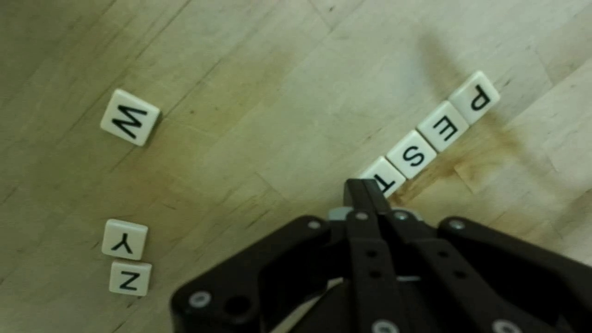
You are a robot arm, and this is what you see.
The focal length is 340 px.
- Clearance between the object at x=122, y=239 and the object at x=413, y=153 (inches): 4.8 inches
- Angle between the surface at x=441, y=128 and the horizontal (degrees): 6°
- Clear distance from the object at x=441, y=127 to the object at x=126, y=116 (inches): 4.7 inches
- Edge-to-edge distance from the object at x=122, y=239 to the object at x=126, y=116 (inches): 1.6 inches
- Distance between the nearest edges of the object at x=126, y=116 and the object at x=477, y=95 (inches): 5.2 inches
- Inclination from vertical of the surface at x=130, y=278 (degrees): 89°
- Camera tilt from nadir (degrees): 23°
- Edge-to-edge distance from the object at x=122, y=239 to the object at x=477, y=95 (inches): 6.2 inches
